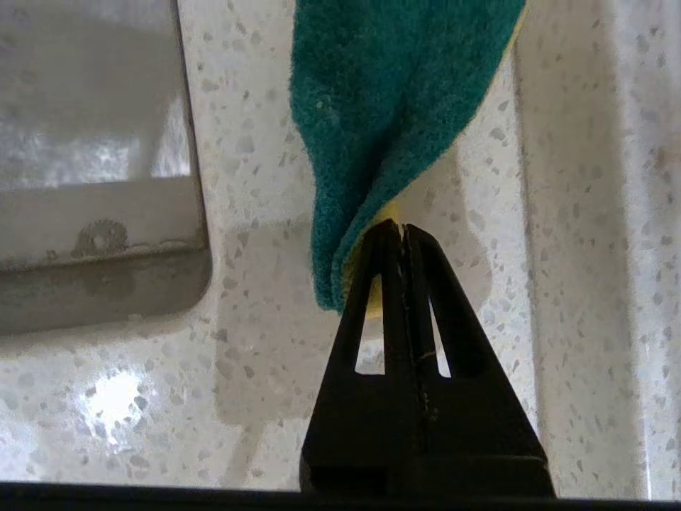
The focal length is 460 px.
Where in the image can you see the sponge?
(391, 107)

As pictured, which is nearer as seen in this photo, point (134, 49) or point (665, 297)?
point (665, 297)

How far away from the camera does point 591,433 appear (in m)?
0.133

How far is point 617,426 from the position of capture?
12.2 centimetres

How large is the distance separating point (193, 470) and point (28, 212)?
0.299ft

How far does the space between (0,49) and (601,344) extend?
191 millimetres

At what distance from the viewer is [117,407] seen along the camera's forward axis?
133 mm

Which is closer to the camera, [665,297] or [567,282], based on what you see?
[665,297]

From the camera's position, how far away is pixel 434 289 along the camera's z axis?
110 mm

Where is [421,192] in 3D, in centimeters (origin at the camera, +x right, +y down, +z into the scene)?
(2.6, -2.0, 14.9)

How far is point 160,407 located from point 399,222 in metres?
0.091

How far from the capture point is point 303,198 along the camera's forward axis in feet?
0.469

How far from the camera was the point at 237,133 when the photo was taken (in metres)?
0.139

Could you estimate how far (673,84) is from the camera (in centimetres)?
11.3

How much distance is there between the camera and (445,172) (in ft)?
0.490

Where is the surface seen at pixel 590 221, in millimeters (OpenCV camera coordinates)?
(70, -9, 125)

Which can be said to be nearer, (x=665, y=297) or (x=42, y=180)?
(x=665, y=297)

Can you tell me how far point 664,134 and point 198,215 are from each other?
0.428ft
